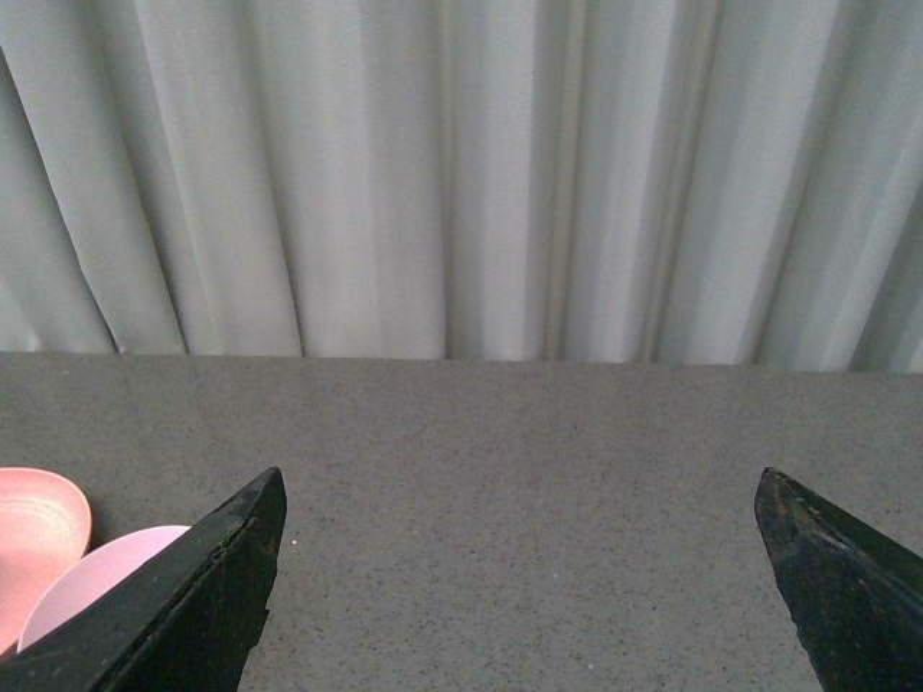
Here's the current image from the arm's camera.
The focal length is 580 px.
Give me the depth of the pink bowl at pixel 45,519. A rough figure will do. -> about 47 cm
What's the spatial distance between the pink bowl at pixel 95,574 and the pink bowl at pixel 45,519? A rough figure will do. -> about 13 cm
